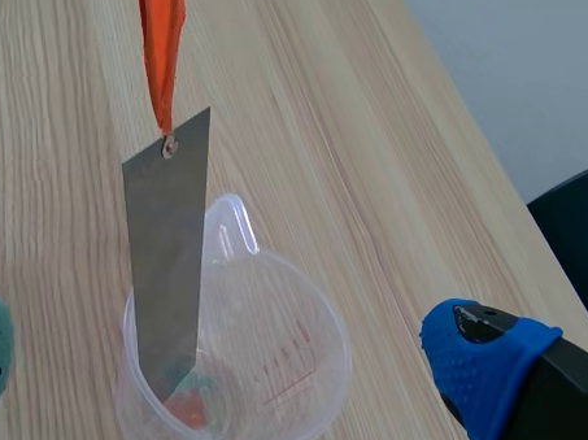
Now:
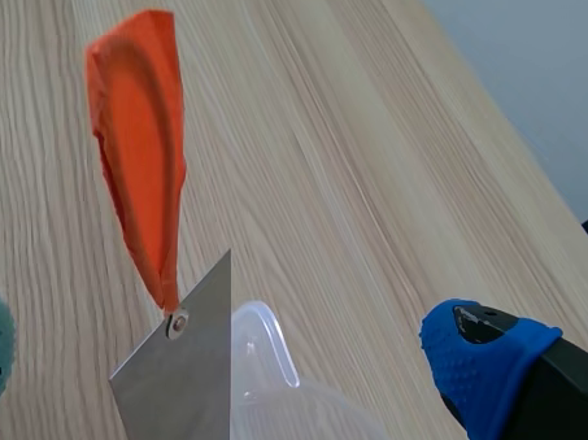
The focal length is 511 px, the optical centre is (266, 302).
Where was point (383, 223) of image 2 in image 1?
[345, 174]
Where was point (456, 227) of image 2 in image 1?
[409, 185]
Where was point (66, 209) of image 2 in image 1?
[68, 128]
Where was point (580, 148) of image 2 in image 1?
[538, 147]
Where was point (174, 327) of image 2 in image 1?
[167, 148]
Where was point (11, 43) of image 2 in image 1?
out of view
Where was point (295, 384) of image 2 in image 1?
[255, 252]
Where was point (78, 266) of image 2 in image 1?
[76, 175]
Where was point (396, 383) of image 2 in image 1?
[345, 301]
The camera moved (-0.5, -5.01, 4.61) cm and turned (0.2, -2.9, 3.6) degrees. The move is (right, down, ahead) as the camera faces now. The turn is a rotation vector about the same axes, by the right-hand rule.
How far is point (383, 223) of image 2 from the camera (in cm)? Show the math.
In image 1: (345, 174)
Lens distortion: small
Corrected for the turn = (345, 174) rotated by (-0.2, 2.9, -3.6) degrees = (363, 169)
Disparity in y = 169 − 223 = -54 px
Pixels from centre = 169 − 302 = -133 px
Depth = (focal length × move down − pixels from centre × move ahead) / disparity = (511 × (-5.01) − (-133) × 4.61) / (-54) = (-2560.11 − (-613.13)) / (-54) = -1946.98 / (-54) = 36.1 cm
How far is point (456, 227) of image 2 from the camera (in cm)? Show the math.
In image 1: (409, 185)
Lens distortion: small
Corrected for the turn = (409, 185) rotated by (-0.2, 2.9, -3.6) degrees = (429, 175)
Disparity in y = 175 − 227 = -52 px
Pixels from centre = 175 − 302 = -127 px
Depth = (focal length × move down − pixels from centre × move ahead) / disparity = (511 × (-5.01) − (-127) × 4.61) / (-52) = (-2560.11 − (-585.47)) / (-52) = -1974.64 / (-52) = 38.0 cm
